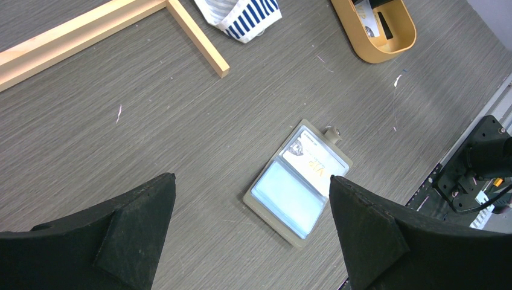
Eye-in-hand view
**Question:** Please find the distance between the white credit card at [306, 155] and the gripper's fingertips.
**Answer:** 9.3 in

